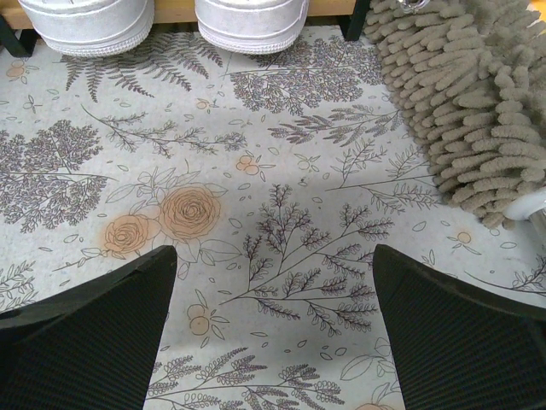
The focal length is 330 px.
Camera-to-spot at pixel x=455, y=294 range? Tell me briefly.
=> Estimated at 8.7 cm.
Check whether the spot at pixel x=408, y=126 lies at a greater depth than the spot at pixel x=88, y=15. (yes/no)
=> Yes.
Given the spot at pixel x=200, y=95 and the spot at pixel x=360, y=349, return the one farther from the camera. Tell me briefly.
=> The more distant is the spot at pixel x=200, y=95.
Distance of the spot at pixel x=342, y=336 from the lens? Tell me briefly.
=> Looks like 18.4 cm.
